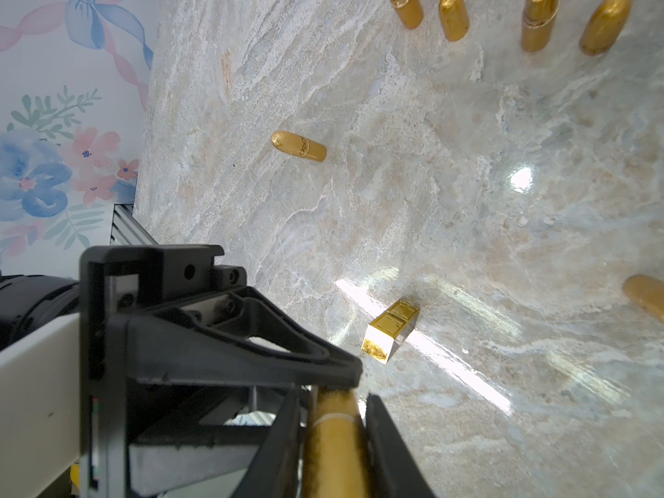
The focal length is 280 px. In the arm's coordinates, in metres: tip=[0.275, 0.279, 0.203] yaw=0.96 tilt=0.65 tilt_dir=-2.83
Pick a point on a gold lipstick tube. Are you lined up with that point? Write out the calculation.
Gold lipstick tube: at (662, 298)
Where the gripper would land if it went straight down: (339, 407)
Error right in the image ≈ 0.121 m
Error up in the image ≈ 0.022 m
Image right, in the arm's axes = (cos(yaw), sin(yaw)) = (cos(0.96), sin(0.96)) = (0.574, 0.819)
Image up, in the arm's axes = (-sin(yaw), cos(yaw)) = (-0.819, 0.574)
Move = error right × image right + error up × image up = 0.121 × (0.574, 0.819) + 0.022 × (-0.819, 0.574) = (0.051, 0.112) m
Goal = tip + move = (0.275, 0.279) + (0.051, 0.112) = (0.326, 0.391) m
Length of the move = √(0.051² + 0.112²) = 0.123 m
Lined up (within 0.02 m)? 0.123 ≥ 0.02, so no
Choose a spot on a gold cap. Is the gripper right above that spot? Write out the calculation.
Gold cap: at (289, 142)
Where the gripper would land if it went straight down: (339, 407)
Error right in the image ≈ -0.132 m
Error up in the image ≈ 0.127 m
Image right, in the arm's axes = (cos(yaw), sin(yaw)) = (cos(0.96), sin(0.96)) = (0.574, 0.819)
Image up, in the arm's axes = (-sin(yaw), cos(yaw)) = (-0.819, 0.574)
Move = error right × image right + error up × image up = -0.132 × (0.574, 0.819) + 0.127 × (-0.819, 0.574) = (-0.180, -0.035) m
Goal = tip + move = (0.275, 0.279) + (-0.180, -0.035) = (0.095, 0.244) m
Length of the move = √((-0.180)² + (-0.035)²) = 0.183 m
Lined up (within 0.02 m)? 0.183 ≥ 0.02, so no
